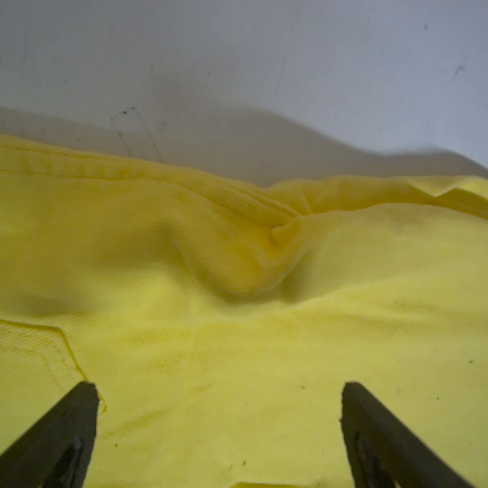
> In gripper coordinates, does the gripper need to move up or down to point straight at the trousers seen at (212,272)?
It's up in the gripper's frame.
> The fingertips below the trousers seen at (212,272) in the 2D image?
Yes.
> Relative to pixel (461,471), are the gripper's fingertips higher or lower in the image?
In the image, the gripper's fingertips appear higher than pixel (461,471).
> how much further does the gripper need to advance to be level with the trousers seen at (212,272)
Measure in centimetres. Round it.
3cm in the pointing direction.
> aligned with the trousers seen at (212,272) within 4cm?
Yes.
